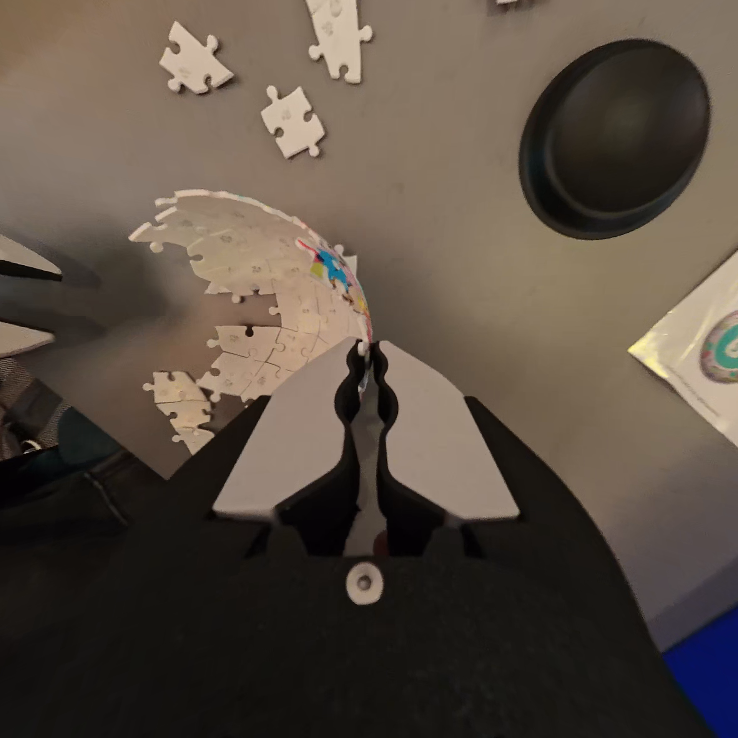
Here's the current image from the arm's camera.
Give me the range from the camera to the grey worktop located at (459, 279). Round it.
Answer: 8 inches
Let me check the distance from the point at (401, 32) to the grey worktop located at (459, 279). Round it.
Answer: 5 inches
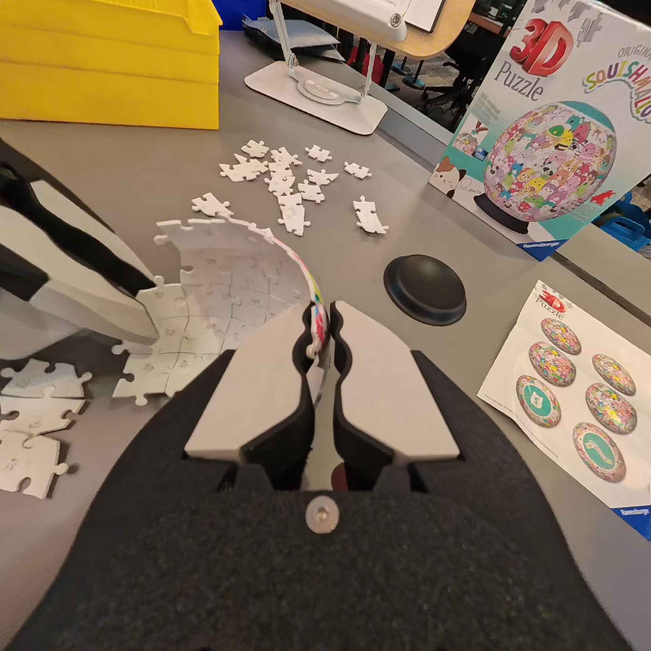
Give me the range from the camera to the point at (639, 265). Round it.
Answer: 16 inches
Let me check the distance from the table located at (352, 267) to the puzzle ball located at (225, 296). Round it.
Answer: 6 inches
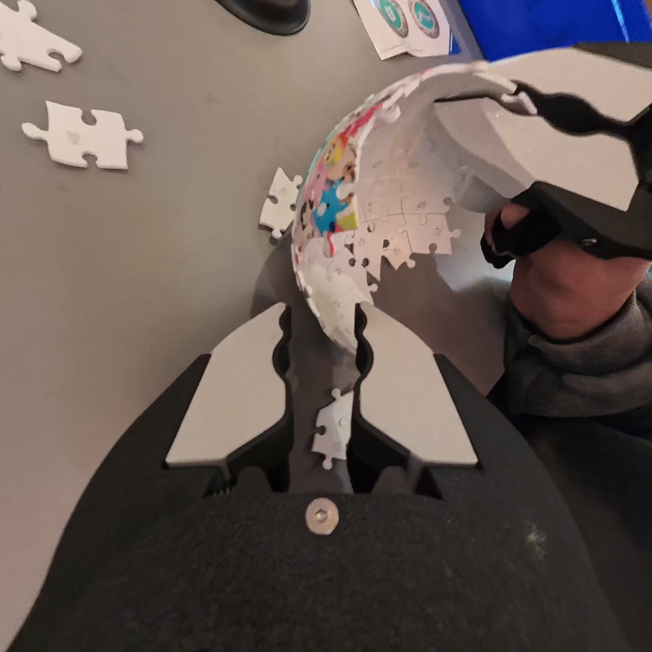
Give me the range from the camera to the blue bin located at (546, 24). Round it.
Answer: 11 inches
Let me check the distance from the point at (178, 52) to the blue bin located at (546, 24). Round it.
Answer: 15 inches
